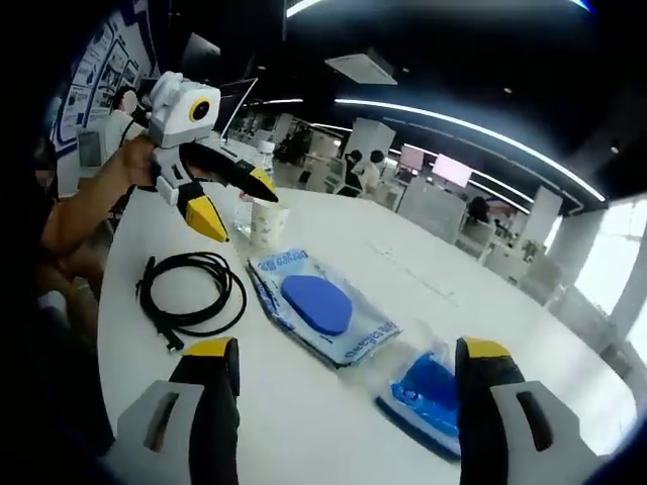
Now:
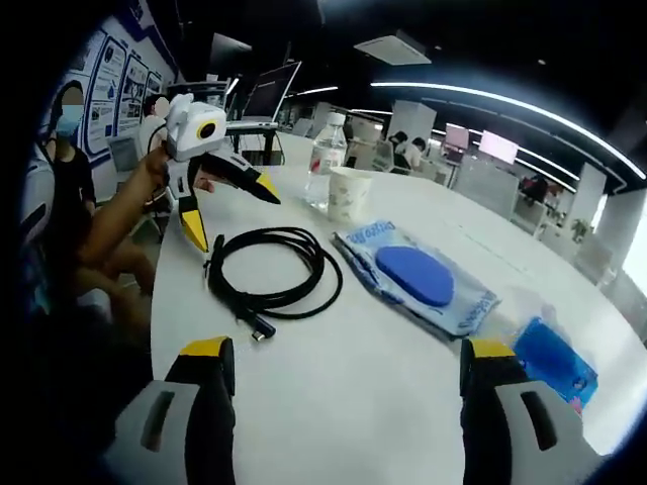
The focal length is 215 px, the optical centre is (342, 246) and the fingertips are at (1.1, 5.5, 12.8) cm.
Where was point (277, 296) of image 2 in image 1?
[187, 316]
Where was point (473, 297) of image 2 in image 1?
[369, 327]
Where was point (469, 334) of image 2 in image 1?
[350, 364]
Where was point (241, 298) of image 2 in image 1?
[161, 315]
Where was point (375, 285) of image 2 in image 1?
[272, 312]
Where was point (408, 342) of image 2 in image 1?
[295, 365]
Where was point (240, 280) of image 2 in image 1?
[162, 299]
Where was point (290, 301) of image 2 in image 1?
[199, 321]
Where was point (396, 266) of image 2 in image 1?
[298, 294]
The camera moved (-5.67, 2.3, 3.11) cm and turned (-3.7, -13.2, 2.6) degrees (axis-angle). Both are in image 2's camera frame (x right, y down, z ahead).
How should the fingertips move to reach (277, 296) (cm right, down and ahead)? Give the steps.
In image 1: (187, 316)
Lens distortion: too large to triangulate
Depth ≈ 16.9 cm
Right of the camera ≈ -5.4 cm
Down from the camera ≈ 4.1 cm
From the fingertips = (right, down, depth) - fingertips = (-5.4, 4.1, 16.9) - (1.1, 5.5, 12.8) = (-6.5, -1.4, 4.1) cm
Between the fingers? no
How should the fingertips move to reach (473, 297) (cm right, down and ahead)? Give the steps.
In image 1: (369, 327)
Lens distortion: too large to triangulate
Depth ≈ 21.2 cm
Right of the camera ≈ 15.3 cm
Down from the camera ≈ 5.9 cm
From the fingertips = (right, down, depth) - fingertips = (15.3, 5.9, 21.2) - (1.1, 5.5, 12.8) = (14.2, 0.4, 8.4) cm
Between the fingers? no
